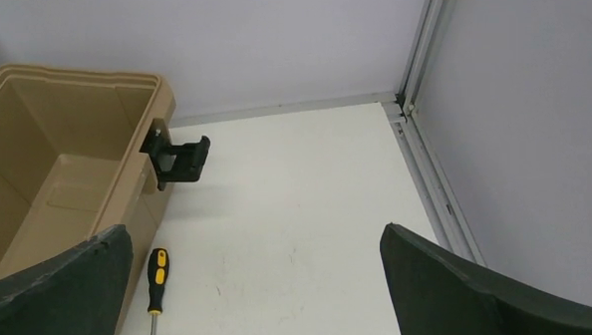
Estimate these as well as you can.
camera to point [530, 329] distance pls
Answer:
70 millimetres
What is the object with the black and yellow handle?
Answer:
A screwdriver.
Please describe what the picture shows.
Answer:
The picture shows a white work surface with a tan bin on the left that has a black bracket-like piece on its side, a screwdriver lying beside the bin, pale grey panels around the surface, and dark gripper fingers at the lower edges.
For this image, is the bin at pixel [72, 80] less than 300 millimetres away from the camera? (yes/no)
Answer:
no
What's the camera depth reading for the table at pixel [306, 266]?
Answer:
552 millimetres
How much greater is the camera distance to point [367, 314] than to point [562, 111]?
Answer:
82 millimetres
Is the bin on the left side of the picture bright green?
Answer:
No, it is tan.
